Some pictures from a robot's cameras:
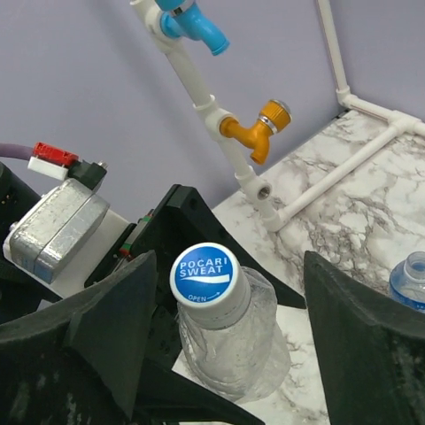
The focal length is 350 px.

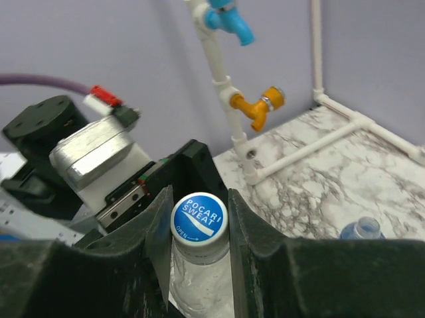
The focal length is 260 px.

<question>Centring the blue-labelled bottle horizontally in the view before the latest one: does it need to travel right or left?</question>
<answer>left</answer>
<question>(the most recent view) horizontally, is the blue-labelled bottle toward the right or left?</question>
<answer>right</answer>
